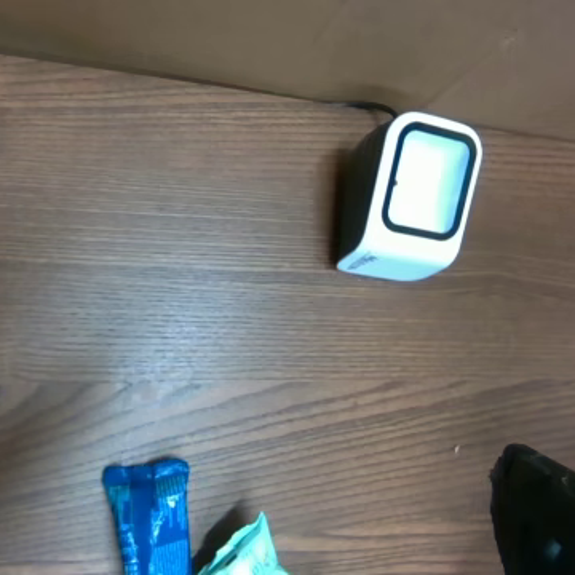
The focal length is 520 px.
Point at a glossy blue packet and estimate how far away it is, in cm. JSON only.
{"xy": [144, 487], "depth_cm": 36.8}
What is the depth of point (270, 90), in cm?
46.9
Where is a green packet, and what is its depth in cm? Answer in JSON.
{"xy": [248, 545], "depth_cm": 37.9}
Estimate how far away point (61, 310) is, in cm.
39.1
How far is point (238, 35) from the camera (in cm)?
40.1
